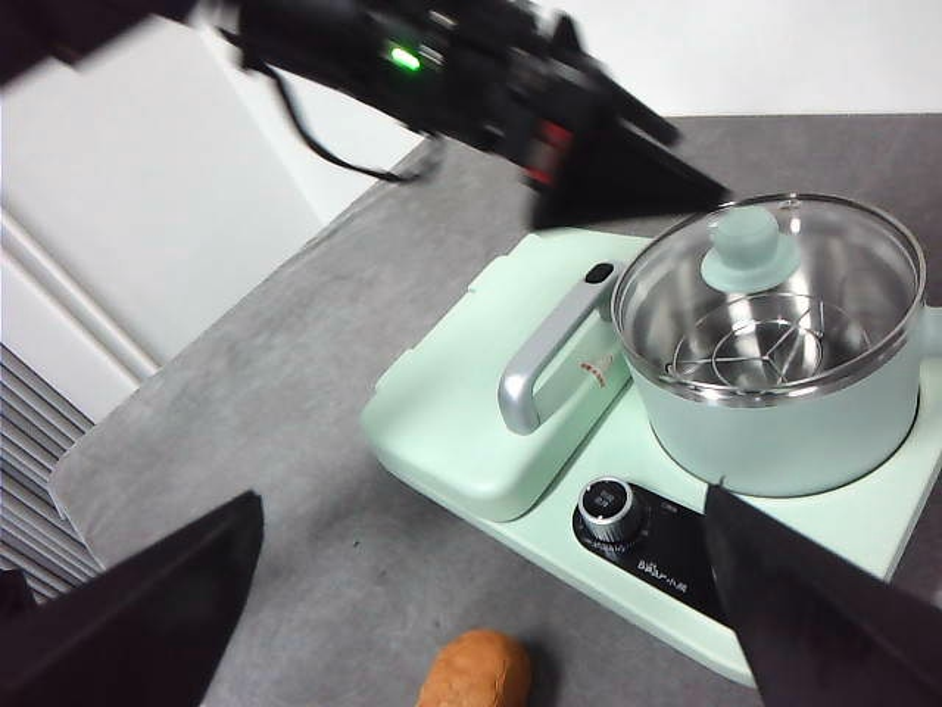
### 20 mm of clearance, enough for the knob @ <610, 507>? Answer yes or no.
no

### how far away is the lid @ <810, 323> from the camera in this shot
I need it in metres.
About 0.394 m.

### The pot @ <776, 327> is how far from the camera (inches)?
Approximately 16.1 in.

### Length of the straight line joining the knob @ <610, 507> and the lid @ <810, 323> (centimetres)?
I'd say 16.1 cm.

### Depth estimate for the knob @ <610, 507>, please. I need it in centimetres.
Somewhere near 38.6 cm.

